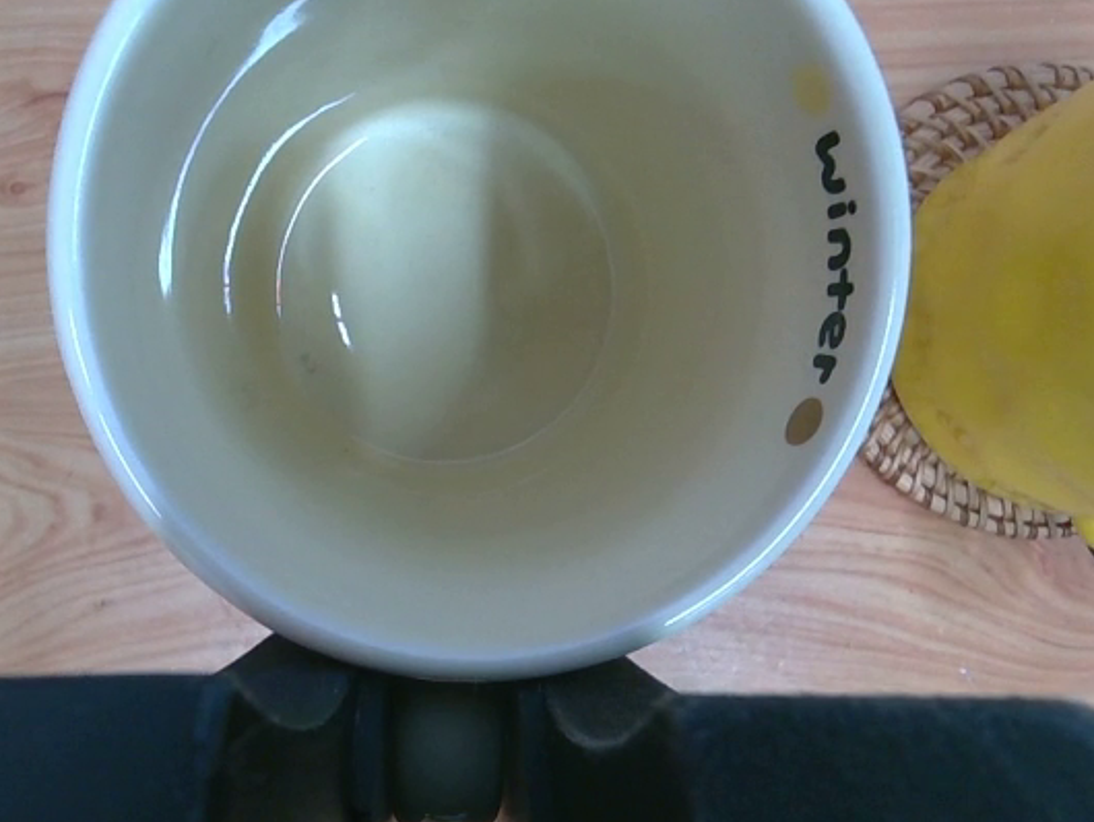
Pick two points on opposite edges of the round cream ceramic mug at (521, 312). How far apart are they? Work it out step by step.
Actual size ≈ 8.6 cm
Opposite edges: (54, 312), (901, 312)
Apparent size = 901 - 54 = 847 px
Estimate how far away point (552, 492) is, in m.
0.117
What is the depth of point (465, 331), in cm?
14.4
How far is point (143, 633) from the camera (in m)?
0.180
